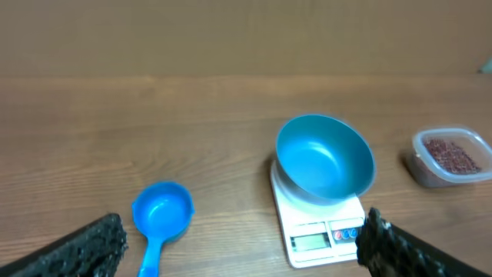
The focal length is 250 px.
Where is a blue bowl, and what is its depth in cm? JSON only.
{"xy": [325, 157], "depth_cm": 48.7}
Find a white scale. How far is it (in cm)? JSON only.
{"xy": [320, 224], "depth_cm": 42.4}
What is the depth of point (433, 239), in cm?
45.5
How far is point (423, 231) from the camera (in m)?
0.463
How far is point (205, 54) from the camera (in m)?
0.601
